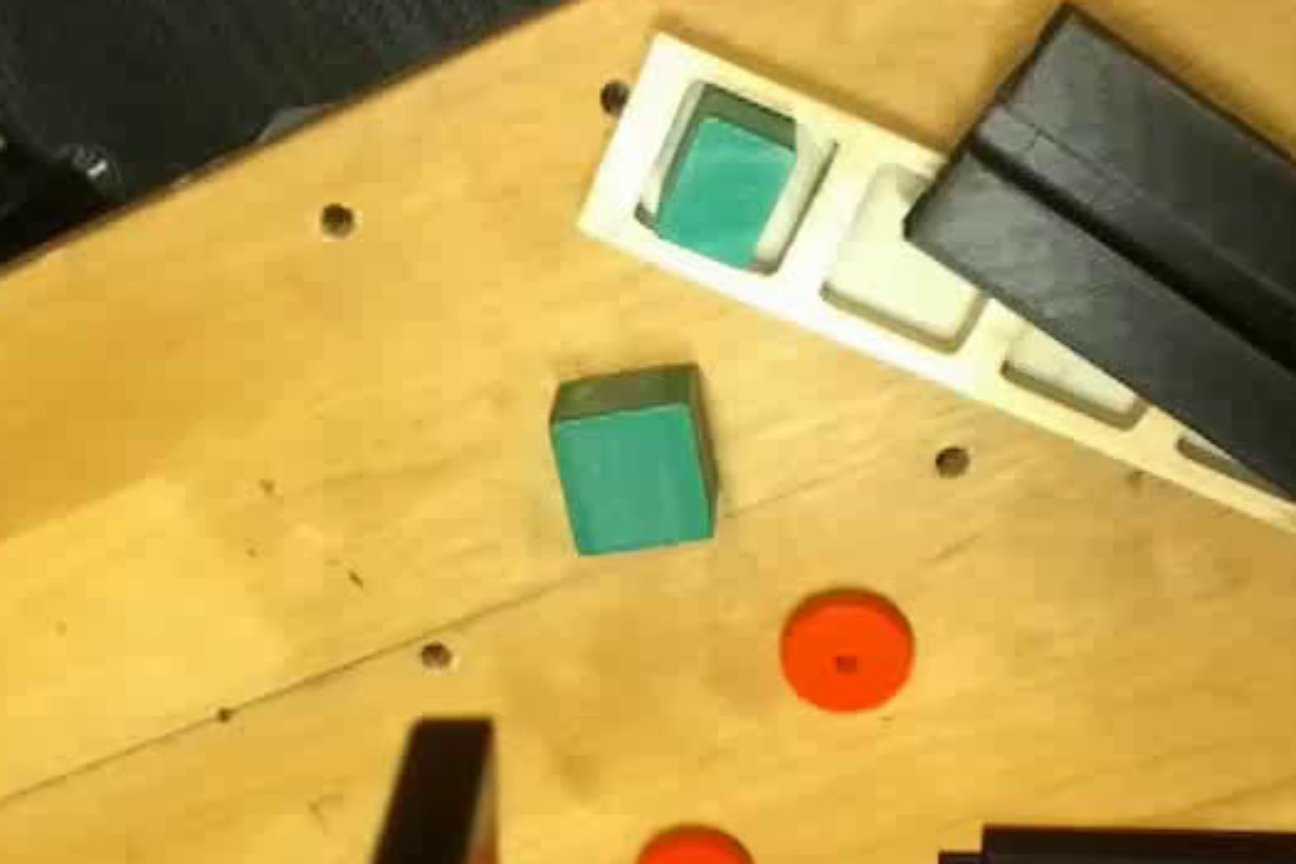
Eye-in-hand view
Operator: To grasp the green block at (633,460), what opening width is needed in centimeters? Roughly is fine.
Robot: approx. 4 cm
